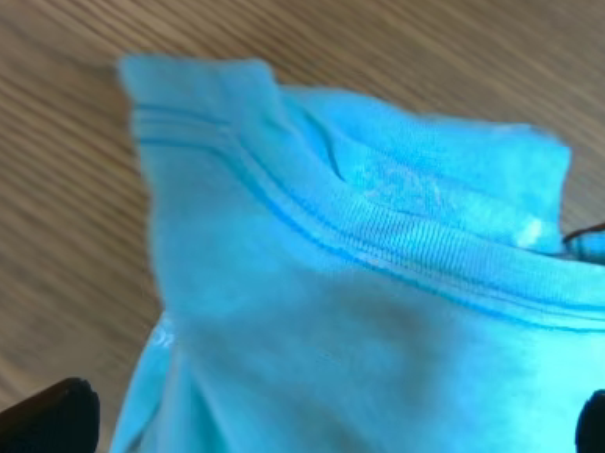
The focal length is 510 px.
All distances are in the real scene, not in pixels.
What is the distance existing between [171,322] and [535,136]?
15.9 centimetres

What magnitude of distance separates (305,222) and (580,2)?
14.8cm

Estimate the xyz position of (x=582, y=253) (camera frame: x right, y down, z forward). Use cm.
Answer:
(11.2, 1.1, 19.5)

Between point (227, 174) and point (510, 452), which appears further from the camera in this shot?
point (227, 174)

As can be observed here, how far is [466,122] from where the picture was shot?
0.202 m

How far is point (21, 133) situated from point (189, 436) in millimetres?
137

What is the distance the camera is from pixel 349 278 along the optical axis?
0.614 feet

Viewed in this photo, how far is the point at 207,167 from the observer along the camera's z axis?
0.656 ft

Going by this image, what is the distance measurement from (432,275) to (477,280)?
0.053 feet

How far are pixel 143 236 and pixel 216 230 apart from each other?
0.033m

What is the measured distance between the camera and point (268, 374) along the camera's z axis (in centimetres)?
18.4

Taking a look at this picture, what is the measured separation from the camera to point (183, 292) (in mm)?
195

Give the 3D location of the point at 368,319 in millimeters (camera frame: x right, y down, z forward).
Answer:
(24, 34, 184)

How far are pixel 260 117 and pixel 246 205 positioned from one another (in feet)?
0.112

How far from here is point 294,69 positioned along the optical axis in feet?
0.681

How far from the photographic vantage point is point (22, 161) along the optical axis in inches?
8.33

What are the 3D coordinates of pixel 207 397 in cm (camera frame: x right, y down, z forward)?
(-3.4, 6.1, 18.4)

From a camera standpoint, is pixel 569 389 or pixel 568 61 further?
pixel 568 61

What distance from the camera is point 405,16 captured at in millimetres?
206

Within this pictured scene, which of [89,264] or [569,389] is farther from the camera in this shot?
[89,264]

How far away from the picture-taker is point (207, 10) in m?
0.211
